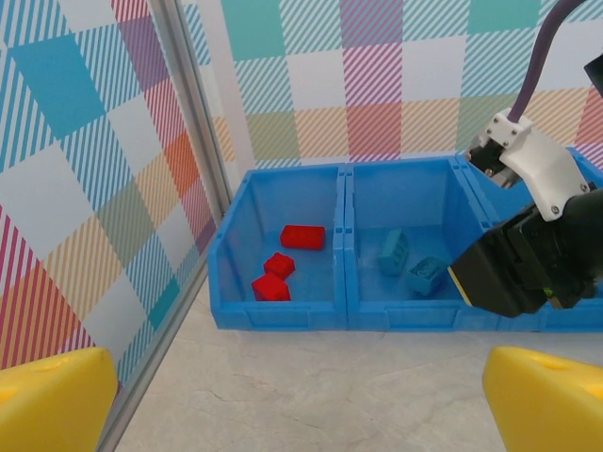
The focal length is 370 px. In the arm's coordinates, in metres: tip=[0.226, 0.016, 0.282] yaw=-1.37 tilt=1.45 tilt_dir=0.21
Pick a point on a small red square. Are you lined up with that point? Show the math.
Small red square: at (281, 266)
Where the gripper would land, going straight down: below the image
Offset right in the image ≈ -0.050 m
Offset up in the image ≈ 0.346 m
Image right, in the arm's axes = (cos(yaw), sin(yaw)) = (cos(-1.37), sin(-1.37)) = (0.199, -0.980)
Image up, in the arm's axes = (-sin(yaw), cos(yaw)) = (0.980, 0.199)
Move = offset right × image right + offset up × image up = -0.050 × (0.199, -0.980) + 0.346 × (0.980, 0.199) = (0.329, 0.118) m
Target = tip + move = (0.226, 0.016) + (0.329, 0.118) = (0.555, 0.134) m
Distance to move = √(0.329² + 0.118²) = 0.350 m
Lined up (within 0.02 m)? 0.350 ≥ 0.02, so no
